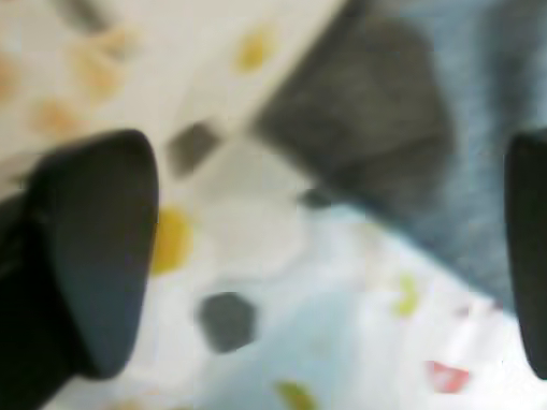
| the point at (23, 234) z distance from camera | 7.8 cm |
| distance from camera to the point at (431, 50) | 12.4 cm |
| nearer of the point at (128, 163) and the point at (429, 229) | the point at (128, 163) |
